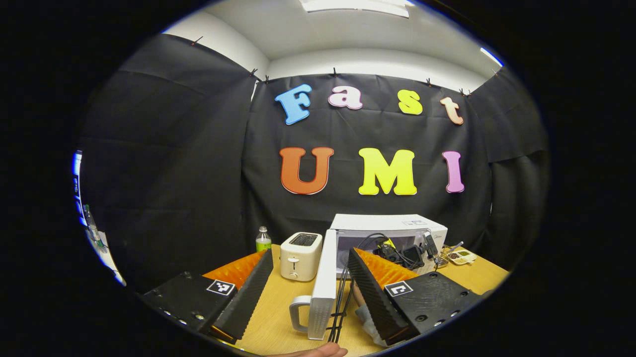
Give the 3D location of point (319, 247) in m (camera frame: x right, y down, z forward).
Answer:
(0.011, 0.252, 0.480)

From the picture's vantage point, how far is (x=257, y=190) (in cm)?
84.5

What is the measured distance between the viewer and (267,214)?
2.751 ft

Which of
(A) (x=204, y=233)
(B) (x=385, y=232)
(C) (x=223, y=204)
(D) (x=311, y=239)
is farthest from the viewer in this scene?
(C) (x=223, y=204)

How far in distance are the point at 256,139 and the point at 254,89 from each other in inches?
17.91

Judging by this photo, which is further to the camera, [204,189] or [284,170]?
[284,170]

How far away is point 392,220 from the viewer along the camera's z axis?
53.4 centimetres

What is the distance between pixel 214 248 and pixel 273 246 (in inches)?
13.13

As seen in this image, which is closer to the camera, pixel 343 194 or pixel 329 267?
pixel 329 267

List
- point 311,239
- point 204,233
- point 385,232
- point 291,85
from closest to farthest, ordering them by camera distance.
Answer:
point 385,232, point 311,239, point 204,233, point 291,85

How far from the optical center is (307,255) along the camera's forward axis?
428 mm

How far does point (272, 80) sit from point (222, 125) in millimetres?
622

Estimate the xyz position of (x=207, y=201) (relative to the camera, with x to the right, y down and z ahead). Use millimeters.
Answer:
(-534, 120, 652)

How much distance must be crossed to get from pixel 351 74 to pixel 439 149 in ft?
2.785

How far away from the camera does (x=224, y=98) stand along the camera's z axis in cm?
68.8

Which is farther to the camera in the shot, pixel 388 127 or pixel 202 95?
pixel 388 127

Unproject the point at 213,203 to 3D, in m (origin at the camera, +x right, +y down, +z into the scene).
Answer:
(-0.516, 0.131, 0.680)

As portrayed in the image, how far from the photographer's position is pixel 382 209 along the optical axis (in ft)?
2.488

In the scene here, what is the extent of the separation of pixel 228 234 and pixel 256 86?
115.0cm

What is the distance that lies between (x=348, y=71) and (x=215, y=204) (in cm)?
137.6

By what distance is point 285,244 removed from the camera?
470 millimetres

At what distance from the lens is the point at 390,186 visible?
76.8 cm

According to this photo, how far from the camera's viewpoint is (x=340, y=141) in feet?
2.772
